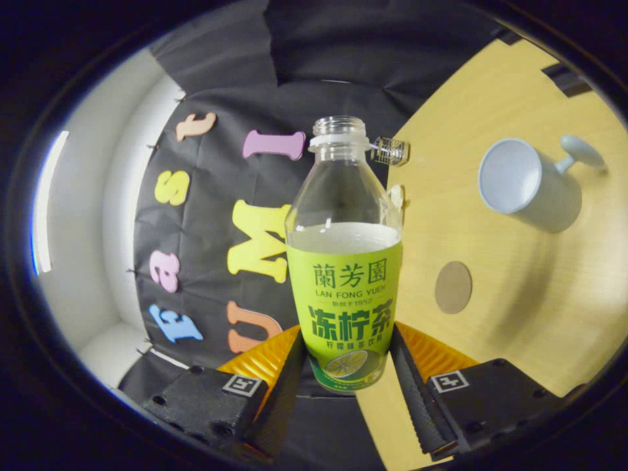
Input: How far is the bottle seen at 345,261 from me, looking through this camera? Roughly is fine.
Output: Approximately 9 cm
Input: Please report the distance between the lens and the surface at 368,243. Roughly is fine.
Output: Approximately 9 cm
Input: Is the surface at 377,272 or is the surface at 267,237 the farther one from the camera?
Output: The surface at 267,237
Input: The surface at 413,336 is how far from the camera? Roughly is fine.
Output: Approximately 10 cm
Input: please estimate depth for the surface at 276,324
Roughly is fine.
Output: Approximately 80 cm
Input: distance camera the surface at 226,326
Roughly is fine.
Output: Approximately 82 cm
Input: Give the depth of the surface at 256,204 relative to the camera. Roughly is fine.
Output: Approximately 78 cm
